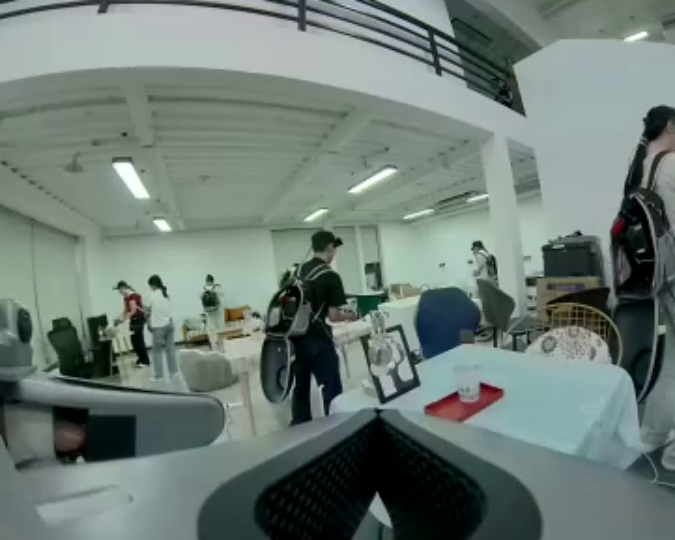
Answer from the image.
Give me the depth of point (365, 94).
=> ~1.95 metres.
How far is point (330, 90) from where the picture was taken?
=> ~1.88 metres.
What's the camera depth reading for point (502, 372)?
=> ~0.73 metres.
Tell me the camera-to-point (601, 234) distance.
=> ~2.27 metres.
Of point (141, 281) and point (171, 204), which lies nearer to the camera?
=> Point (171, 204).
